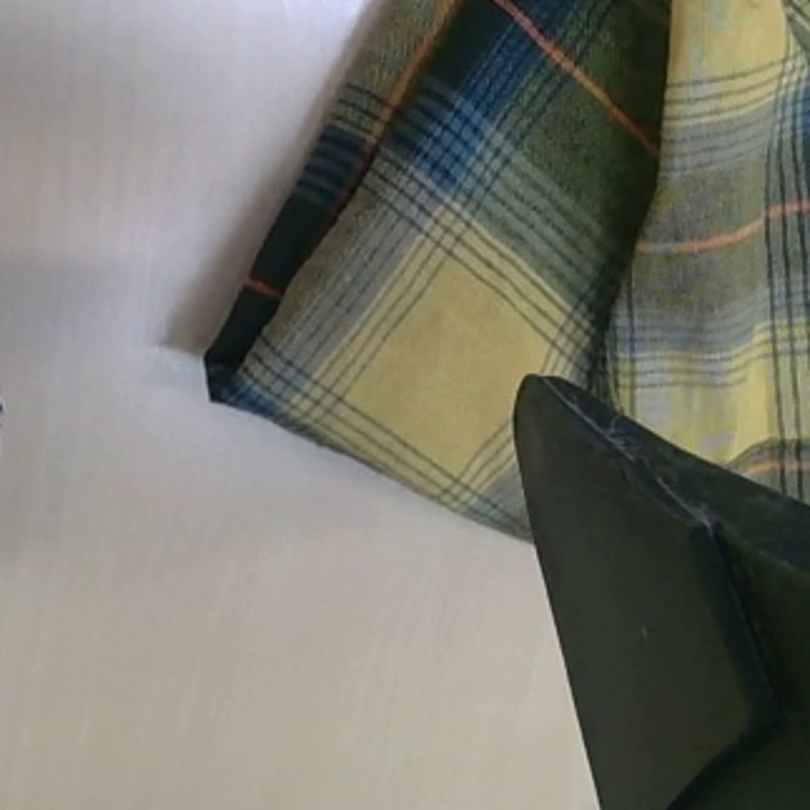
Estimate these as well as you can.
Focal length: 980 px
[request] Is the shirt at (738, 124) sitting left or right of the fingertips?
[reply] Right.
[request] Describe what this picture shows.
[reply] A close-up shows folded plaid fabric in yellow, green and blue with thin orange lines, lying on a pale surface with a dark, smooth part reaching over it from the lower right.
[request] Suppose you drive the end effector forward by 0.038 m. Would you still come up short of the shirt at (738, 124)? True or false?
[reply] True.
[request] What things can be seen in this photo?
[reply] A piece of plaid cloth, a dark gripper-like part at the lower right and a pale flat surface are in view.
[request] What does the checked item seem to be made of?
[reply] It seems to be made of a thin woven fabric.
